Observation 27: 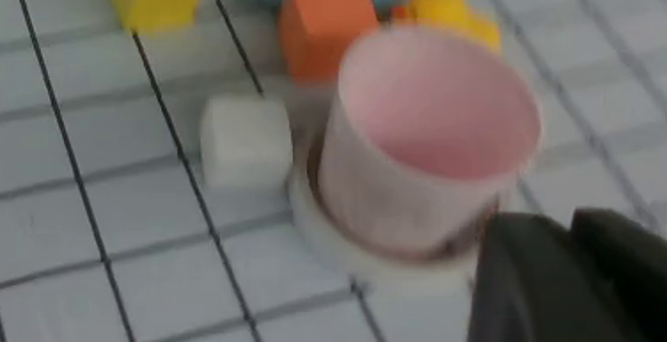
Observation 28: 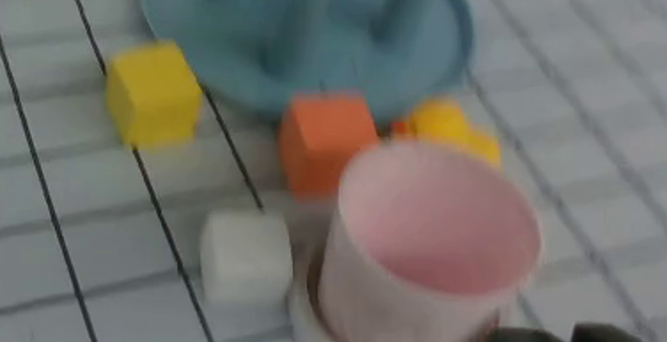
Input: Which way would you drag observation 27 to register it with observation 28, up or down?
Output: Down.
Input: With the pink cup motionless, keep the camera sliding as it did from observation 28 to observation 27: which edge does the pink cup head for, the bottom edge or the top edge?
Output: The top edge.
